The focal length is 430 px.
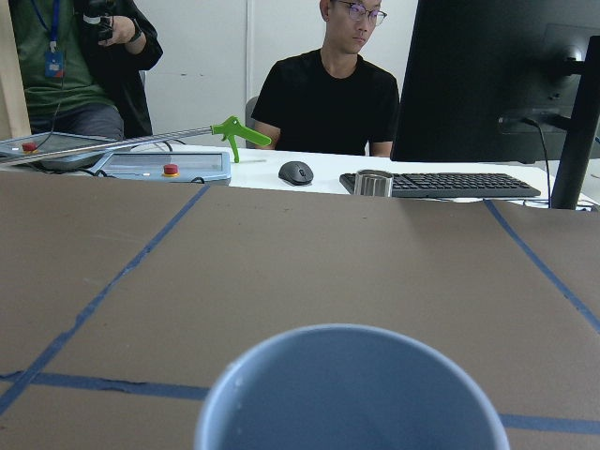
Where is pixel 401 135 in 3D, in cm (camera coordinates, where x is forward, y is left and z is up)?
(66.0, -15.3, 13.4)

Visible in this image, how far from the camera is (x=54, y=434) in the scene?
228 millimetres

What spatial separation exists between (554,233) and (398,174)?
0.54 meters

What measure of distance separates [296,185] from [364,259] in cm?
57.4

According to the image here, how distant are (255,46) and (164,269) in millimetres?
2195

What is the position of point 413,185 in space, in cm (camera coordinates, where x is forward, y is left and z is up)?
(96.9, -25.2, 8.6)

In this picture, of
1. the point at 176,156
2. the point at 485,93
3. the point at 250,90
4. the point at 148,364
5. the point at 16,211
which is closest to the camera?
the point at 148,364

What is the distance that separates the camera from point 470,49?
62.5 centimetres

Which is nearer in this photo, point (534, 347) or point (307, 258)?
point (534, 347)

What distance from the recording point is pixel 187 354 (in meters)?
0.29

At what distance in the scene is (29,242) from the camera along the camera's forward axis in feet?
1.43

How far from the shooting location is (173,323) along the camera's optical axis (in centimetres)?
32.3

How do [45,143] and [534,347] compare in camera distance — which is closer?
[534,347]

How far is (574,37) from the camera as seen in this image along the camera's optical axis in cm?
66.2

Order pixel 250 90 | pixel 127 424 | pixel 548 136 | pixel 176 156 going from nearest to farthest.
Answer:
pixel 127 424 → pixel 548 136 → pixel 176 156 → pixel 250 90

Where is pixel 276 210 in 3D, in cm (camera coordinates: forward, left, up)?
(55.6, 3.2, 1.7)

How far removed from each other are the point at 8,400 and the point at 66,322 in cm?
7.8

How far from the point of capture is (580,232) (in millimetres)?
541

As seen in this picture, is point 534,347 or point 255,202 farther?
point 255,202

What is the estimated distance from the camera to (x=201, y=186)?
624 mm

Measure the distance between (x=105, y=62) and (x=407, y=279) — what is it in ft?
5.08

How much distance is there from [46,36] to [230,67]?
1053 mm

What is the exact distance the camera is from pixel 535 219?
0.57 metres
